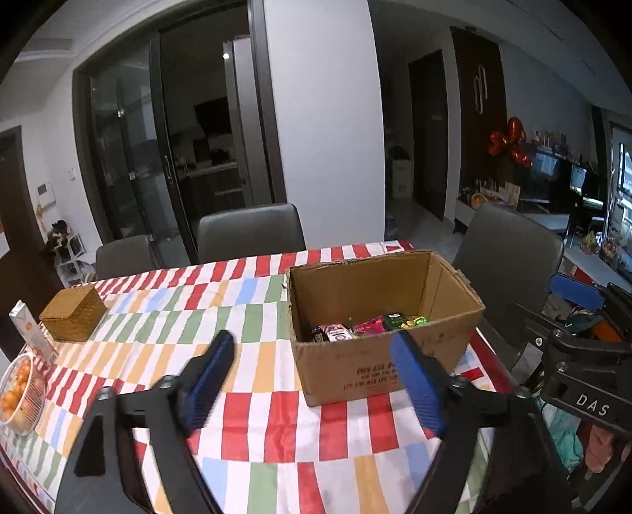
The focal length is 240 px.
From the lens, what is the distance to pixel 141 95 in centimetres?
99.2

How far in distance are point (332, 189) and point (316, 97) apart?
552mm

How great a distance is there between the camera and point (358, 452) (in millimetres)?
244

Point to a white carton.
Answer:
(33, 329)

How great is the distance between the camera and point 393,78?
2.759 metres

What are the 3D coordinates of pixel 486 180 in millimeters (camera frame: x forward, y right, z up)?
(1987, 1859, 947)

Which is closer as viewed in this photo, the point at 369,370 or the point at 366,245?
the point at 369,370

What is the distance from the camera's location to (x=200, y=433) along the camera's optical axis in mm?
271

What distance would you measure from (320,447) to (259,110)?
58.42 inches

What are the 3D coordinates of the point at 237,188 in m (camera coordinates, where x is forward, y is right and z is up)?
(3.190, -1.067, 1.133)

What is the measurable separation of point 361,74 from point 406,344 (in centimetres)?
143.9

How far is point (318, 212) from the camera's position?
1.444 m

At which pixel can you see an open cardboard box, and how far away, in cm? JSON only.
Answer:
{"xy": [379, 356], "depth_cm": 24.9}

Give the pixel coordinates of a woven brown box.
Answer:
(72, 318)

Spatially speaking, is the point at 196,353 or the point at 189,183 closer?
the point at 196,353

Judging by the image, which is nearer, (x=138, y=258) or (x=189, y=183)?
(x=138, y=258)

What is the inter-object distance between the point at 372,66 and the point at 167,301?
1.462 m

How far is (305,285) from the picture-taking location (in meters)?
0.364

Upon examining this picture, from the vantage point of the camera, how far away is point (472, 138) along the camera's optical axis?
1.777m

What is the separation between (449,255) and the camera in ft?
6.466
